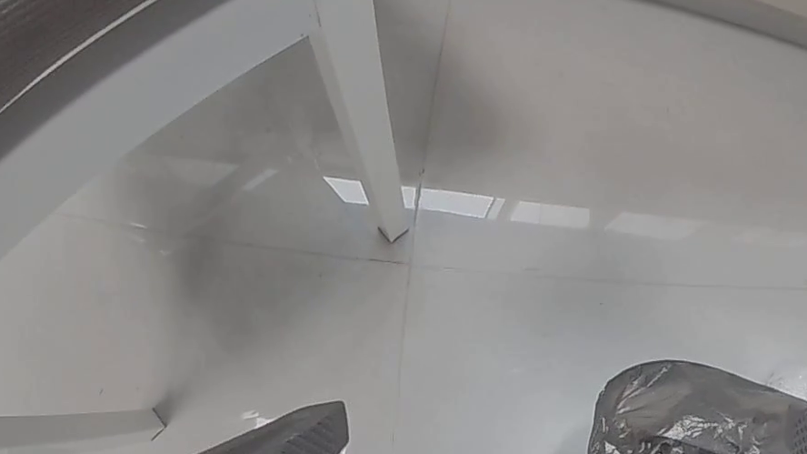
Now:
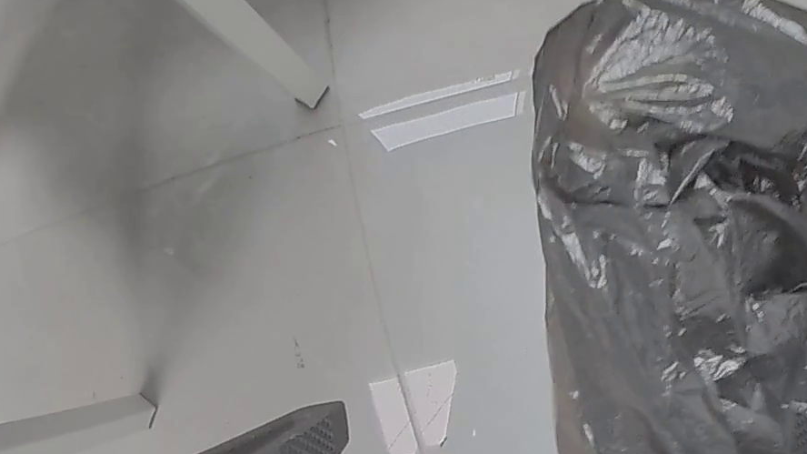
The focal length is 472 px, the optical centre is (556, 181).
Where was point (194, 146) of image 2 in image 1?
[276, 226]
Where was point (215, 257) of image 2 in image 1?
[267, 326]
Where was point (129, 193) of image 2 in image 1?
[201, 236]
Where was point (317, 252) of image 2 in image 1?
[358, 357]
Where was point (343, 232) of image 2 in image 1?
[385, 349]
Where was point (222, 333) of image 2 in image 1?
[252, 390]
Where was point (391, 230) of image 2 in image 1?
[423, 361]
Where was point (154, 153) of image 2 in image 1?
[236, 213]
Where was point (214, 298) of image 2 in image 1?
[255, 360]
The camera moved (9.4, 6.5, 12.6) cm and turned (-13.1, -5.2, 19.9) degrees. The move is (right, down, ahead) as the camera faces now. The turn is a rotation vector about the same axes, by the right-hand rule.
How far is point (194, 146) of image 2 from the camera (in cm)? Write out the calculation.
Same point in image 1: (276, 226)
Lens distortion: too large to triangulate
Estimated depth ≈ 37.6 cm
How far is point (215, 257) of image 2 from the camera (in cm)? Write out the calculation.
Same point in image 1: (267, 326)
Lens distortion: too large to triangulate
Estimated depth ≈ 35.7 cm
